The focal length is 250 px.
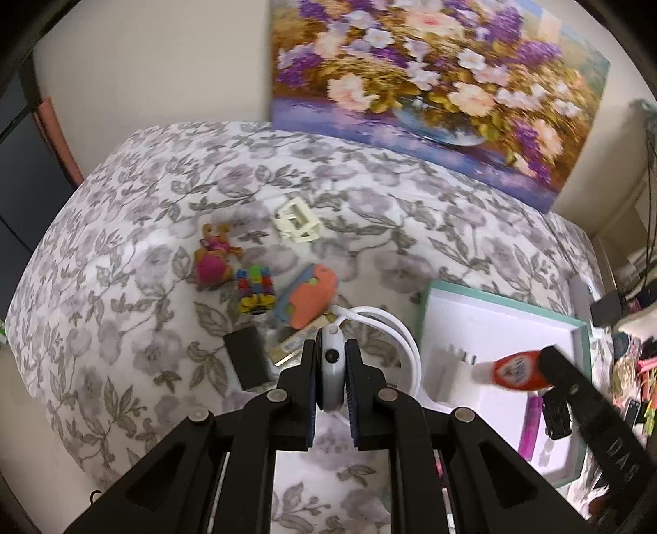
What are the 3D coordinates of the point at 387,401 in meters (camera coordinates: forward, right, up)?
(0.073, 0.019, -0.039)

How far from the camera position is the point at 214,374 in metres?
0.220

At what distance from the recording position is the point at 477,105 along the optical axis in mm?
279

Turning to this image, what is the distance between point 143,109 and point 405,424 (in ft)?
2.871

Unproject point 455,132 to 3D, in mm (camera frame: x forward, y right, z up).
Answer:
(334, 219, 255)

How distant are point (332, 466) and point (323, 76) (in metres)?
0.540

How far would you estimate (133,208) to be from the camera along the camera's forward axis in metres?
0.328

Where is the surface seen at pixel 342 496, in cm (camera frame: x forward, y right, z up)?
(16.9, 1.4, -19.6)

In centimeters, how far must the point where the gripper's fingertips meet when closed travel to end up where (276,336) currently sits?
12.5

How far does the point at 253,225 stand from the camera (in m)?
0.310

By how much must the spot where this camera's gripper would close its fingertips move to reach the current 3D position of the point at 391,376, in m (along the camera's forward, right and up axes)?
(0.096, 0.062, -0.056)

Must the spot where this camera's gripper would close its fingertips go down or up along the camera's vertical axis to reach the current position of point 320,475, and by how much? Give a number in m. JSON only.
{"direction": "down", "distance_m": 0.140}

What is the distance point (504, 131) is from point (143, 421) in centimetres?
65.0

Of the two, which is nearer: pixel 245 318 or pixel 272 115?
pixel 245 318

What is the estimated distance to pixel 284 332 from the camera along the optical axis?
0.805 ft

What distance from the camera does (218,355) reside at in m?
0.230

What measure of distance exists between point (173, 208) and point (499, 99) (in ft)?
1.803

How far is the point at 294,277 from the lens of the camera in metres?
0.275

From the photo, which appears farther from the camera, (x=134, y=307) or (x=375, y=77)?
(x=375, y=77)

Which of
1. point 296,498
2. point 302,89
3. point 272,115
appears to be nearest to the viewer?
point 296,498

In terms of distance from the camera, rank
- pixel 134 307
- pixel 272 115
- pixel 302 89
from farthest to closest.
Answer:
pixel 272 115 > pixel 302 89 > pixel 134 307

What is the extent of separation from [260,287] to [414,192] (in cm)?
26.8

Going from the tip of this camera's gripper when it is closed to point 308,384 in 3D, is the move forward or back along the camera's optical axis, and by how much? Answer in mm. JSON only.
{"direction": "back", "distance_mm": 44}

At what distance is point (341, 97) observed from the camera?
352mm

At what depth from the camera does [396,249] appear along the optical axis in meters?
0.296

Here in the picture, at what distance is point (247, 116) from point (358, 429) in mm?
611

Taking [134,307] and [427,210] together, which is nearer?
[134,307]
